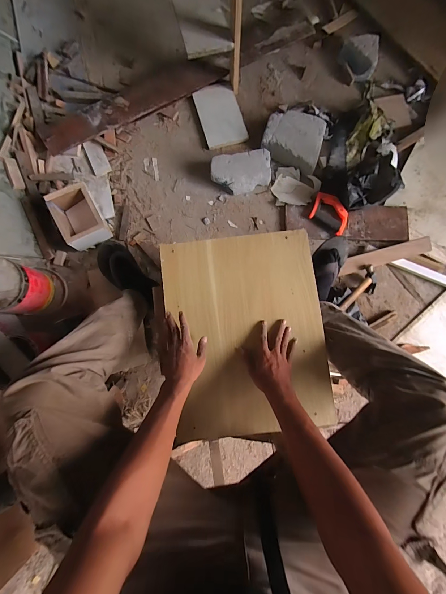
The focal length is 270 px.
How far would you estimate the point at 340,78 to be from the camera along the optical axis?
1.037 m

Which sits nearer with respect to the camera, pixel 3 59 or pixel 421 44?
pixel 3 59

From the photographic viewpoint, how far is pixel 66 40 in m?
1.042

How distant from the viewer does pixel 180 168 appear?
3.183ft

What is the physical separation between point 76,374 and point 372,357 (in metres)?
0.580

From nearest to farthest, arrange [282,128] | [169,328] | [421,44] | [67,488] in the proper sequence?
[67,488] → [169,328] → [282,128] → [421,44]

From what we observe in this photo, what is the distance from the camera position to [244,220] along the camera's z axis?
947 millimetres

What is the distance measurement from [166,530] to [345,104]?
134.6 cm

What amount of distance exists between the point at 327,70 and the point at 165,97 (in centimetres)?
63.3

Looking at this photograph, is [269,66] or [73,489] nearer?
[73,489]

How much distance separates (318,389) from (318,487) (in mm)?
284

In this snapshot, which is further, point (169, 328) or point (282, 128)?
point (282, 128)

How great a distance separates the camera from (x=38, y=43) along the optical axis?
1.034 metres

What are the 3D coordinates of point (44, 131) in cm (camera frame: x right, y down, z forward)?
(-62.2, -57.9, 94.4)

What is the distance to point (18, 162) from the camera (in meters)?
0.907

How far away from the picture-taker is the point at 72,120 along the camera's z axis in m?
0.944

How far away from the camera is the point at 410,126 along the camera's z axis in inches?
38.37

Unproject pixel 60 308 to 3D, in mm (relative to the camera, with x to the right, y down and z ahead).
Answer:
(-538, 38, 894)

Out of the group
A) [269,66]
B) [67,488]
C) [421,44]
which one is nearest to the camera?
[67,488]

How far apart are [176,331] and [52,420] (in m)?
0.271

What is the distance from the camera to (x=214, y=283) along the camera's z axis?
67.8cm

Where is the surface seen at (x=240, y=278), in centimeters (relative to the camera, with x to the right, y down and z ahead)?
(4.3, -4.7, 67.9)

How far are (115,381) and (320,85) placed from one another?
4.253 ft
